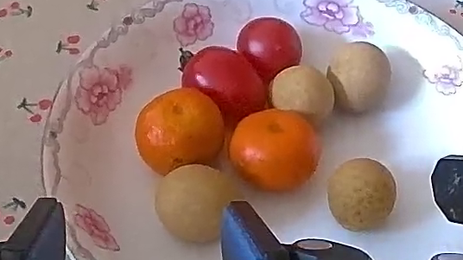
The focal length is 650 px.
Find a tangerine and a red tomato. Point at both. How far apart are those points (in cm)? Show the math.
Tangerine: at (180, 128), depth ≈ 23.6 cm
Red tomato: at (267, 41), depth ≈ 27.0 cm
Offset across the image ≈ 5.1 cm
Depth offset = 27.0 - 23.6 = 3.4 cm
Distance = sqrt(offset across the image^2 + depth offset^2) = sqrt(5.1^2 + 3.4^2) = 6.1 cm
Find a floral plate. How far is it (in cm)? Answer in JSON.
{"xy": [444, 104], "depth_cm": 25.4}
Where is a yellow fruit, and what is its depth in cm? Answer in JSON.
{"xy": [363, 193], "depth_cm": 22.0}
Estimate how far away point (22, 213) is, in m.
0.25
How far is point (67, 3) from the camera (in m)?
0.34
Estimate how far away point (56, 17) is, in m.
0.34
